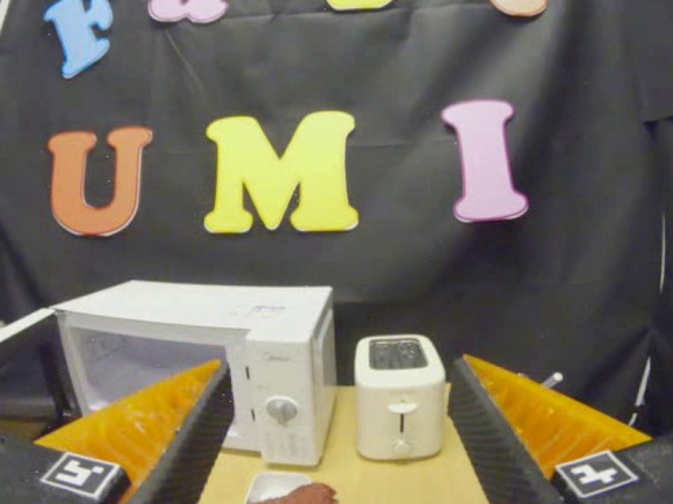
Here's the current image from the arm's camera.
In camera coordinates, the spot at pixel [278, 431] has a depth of 54.6 cm.
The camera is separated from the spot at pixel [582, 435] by 9.4 cm.
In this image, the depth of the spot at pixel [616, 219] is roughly 88.7 cm.
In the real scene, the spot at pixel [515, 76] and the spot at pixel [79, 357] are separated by 113.8 cm, point to point.
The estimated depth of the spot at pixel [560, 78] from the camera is 89.5 cm.
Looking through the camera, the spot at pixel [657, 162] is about 84.8 cm away.
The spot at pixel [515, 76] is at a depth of 91.3 cm.
